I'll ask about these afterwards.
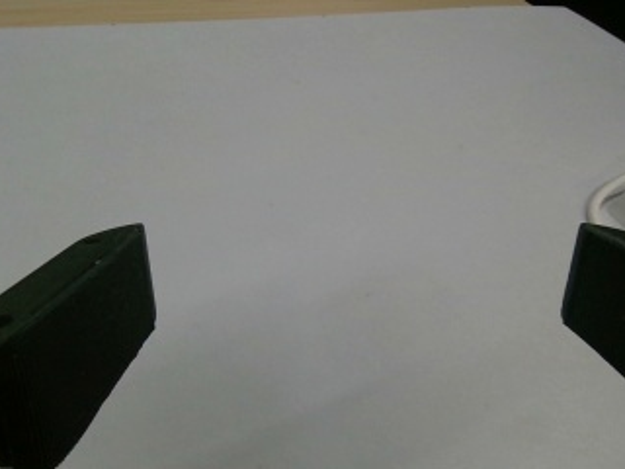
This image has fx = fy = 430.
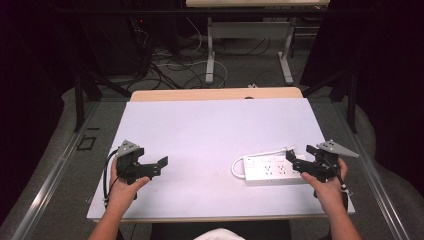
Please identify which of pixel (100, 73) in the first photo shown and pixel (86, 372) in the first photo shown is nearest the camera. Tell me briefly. Looks like pixel (86, 372) in the first photo shown.
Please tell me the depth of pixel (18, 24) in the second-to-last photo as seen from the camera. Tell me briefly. Somewhere near 12.9 inches.
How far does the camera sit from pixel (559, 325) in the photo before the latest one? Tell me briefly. Its depth is about 9.0 inches.
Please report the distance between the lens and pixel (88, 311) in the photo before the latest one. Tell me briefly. It's roughly 2.8 inches from the lens.
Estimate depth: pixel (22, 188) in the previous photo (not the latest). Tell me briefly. Roughly 9.1 inches.
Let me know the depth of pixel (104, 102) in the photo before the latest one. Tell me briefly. The depth is 11.3 inches.
